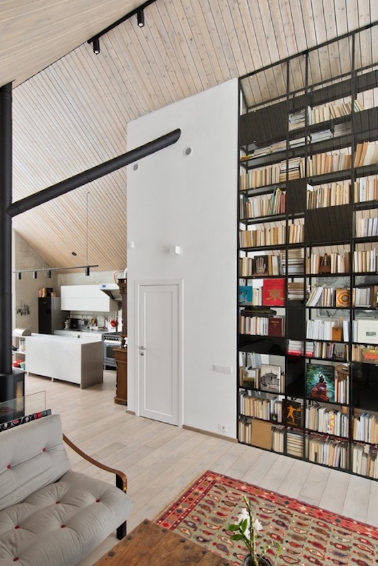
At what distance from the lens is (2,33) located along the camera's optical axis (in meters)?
2.40

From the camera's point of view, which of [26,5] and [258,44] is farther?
[258,44]

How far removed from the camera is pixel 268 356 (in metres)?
4.21

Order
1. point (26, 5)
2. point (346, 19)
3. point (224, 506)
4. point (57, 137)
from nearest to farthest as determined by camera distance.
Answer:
point (26, 5) → point (224, 506) → point (346, 19) → point (57, 137)

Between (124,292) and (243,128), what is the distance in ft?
11.4

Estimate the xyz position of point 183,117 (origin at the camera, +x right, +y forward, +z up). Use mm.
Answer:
(-105, 5007, 2329)

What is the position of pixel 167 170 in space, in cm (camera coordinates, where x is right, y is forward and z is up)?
(-34, 508, 162)

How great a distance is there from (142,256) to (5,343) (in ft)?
7.56

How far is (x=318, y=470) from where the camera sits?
3.68m

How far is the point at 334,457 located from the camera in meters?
3.73

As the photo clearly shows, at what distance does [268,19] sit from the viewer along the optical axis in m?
4.06

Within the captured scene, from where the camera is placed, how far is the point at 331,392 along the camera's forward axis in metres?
3.81

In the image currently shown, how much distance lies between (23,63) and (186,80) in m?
2.13

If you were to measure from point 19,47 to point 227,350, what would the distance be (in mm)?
3805

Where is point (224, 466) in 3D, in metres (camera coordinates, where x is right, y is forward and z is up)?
(0.38, 3.66, -2.00)

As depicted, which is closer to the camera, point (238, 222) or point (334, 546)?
point (334, 546)

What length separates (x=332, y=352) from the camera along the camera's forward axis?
12.6 ft

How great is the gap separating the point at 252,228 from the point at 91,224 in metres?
5.22

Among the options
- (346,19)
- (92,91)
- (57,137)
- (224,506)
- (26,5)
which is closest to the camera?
(26,5)

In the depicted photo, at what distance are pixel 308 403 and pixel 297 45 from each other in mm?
4051

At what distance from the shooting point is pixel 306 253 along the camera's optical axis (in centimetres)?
405

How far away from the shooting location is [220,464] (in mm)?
3699

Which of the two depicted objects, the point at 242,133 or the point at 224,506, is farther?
the point at 242,133
